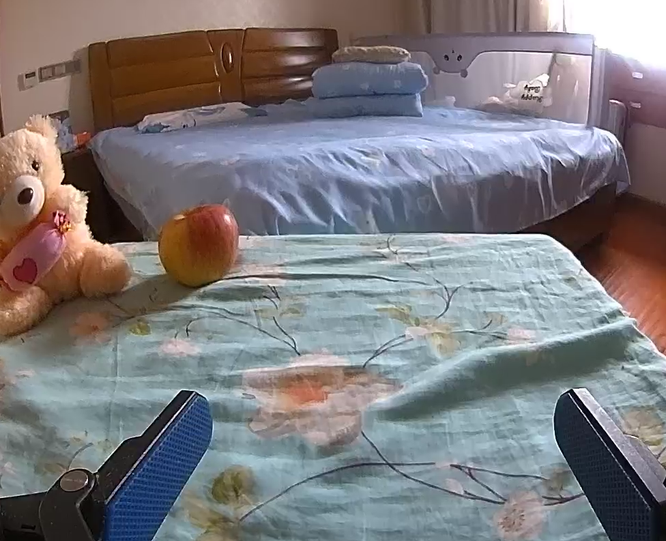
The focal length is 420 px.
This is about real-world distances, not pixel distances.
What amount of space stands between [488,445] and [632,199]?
8.928ft

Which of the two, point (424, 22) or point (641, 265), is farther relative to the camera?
point (424, 22)

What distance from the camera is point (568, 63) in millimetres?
1619

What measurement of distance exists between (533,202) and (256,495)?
1048 mm

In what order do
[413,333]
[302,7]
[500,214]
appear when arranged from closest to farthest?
[413,333] < [500,214] < [302,7]

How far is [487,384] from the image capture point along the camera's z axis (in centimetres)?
27.4

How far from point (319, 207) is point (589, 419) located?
23.03 inches

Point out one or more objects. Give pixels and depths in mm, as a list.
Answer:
- blue bed [359,166]: 731 mm
- table [400,302]: 392 mm
- teddy bear [35,227]: 359 mm
- apple [198,254]: 418 mm

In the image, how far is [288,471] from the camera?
8.85 inches

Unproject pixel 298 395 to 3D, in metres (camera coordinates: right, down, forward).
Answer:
(-0.025, 0.087, 0.286)

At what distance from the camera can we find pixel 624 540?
0.057 meters

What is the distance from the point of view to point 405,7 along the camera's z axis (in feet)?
9.917

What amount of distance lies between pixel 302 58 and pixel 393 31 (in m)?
0.985

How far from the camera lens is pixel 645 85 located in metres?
1.869

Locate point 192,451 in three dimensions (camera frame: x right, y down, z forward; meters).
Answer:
(-0.039, 0.049, 0.103)

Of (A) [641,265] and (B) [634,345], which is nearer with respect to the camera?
(B) [634,345]

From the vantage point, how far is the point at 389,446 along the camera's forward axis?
0.773ft

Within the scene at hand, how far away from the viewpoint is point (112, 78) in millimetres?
1993
